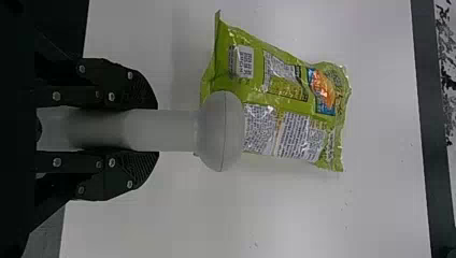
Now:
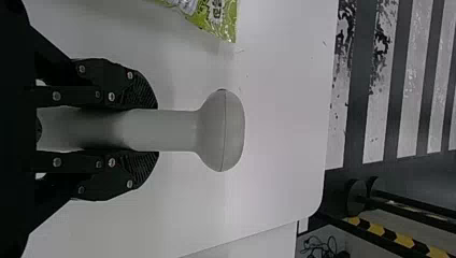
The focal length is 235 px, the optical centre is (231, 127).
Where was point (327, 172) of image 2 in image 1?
hidden
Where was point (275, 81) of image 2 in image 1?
[373, 189]
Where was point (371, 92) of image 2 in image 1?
[449, 143]
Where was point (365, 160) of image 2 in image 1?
out of view
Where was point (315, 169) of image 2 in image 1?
out of view
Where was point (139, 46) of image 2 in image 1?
[276, 186]
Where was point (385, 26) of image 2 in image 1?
[452, 71]
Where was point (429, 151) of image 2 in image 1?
out of view
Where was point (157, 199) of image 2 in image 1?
out of view
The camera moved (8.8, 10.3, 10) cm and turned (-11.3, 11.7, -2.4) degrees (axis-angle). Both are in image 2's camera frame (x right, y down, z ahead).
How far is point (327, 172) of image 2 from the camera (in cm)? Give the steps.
Match in image 1: hidden, so can't triangulate
Depth: about 177.7 cm
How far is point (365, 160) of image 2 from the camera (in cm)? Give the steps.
Match in image 1: out of view, so can't triangulate
Depth: about 210.3 cm
